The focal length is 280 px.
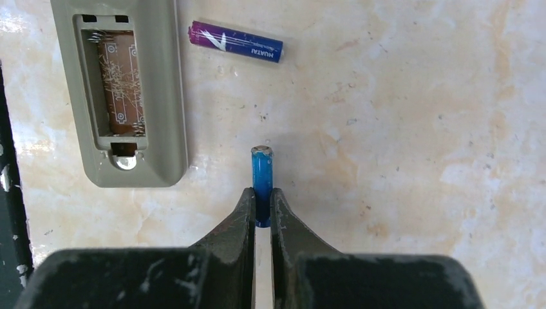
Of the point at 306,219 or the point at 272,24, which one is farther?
the point at 306,219

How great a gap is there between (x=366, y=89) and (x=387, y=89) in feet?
0.038

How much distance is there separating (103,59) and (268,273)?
149 mm

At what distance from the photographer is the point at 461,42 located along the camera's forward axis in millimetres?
140

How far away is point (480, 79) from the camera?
0.147 metres

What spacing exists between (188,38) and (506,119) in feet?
0.573

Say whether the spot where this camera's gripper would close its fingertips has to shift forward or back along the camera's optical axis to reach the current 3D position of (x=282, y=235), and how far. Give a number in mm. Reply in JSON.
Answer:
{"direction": "back", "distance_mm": 63}

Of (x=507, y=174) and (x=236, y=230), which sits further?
(x=507, y=174)

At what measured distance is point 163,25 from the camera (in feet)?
0.379

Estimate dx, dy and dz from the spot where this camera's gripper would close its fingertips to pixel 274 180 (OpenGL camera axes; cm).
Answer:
(0.5, 0.7, -0.9)

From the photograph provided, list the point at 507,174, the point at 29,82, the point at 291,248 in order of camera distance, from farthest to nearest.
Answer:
the point at 507,174, the point at 29,82, the point at 291,248

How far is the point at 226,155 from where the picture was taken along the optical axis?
15.3 cm

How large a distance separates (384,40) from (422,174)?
7.8 cm

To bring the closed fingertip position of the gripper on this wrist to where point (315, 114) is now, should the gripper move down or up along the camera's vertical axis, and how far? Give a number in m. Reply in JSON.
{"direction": "up", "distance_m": 0.043}

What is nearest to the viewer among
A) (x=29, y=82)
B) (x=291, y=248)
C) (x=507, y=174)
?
(x=291, y=248)

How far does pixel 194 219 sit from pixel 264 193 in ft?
0.175

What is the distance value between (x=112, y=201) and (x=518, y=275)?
0.875 ft

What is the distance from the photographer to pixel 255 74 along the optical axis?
5.54 inches

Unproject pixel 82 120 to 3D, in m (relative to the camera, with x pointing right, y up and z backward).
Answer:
(-0.087, 0.017, -0.127)

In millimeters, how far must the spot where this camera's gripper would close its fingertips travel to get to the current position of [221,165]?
29

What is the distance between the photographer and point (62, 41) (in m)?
0.116

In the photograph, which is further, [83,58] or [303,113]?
[303,113]

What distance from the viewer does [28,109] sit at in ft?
0.461

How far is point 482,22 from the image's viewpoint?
0.453 feet

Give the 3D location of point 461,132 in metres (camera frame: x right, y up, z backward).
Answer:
(0.106, 0.014, -0.155)

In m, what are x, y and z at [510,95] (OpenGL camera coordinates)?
(0.130, 0.033, -0.150)

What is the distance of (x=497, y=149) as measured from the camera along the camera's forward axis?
0.159 m
